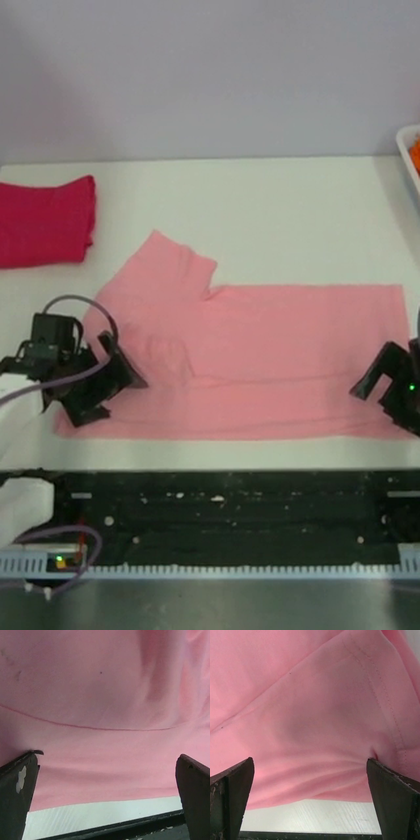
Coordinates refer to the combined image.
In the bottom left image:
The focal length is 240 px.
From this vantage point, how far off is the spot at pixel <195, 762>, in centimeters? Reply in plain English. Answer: From the lens, the spot at pixel <195, 762> is about 12 cm away.
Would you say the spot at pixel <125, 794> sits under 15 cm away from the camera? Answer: no
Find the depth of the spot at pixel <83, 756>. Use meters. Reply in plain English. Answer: From the lens, the spot at pixel <83, 756> is about 0.17 m away.
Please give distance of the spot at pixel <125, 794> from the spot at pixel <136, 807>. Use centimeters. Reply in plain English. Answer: As the crow flies, the spot at pixel <125, 794> to the spot at pixel <136, 807> is 5 cm.
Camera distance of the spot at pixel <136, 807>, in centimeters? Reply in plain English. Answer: Along the camera's viewing axis, the spot at pixel <136, 807> is 27 cm out.
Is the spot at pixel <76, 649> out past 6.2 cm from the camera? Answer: yes
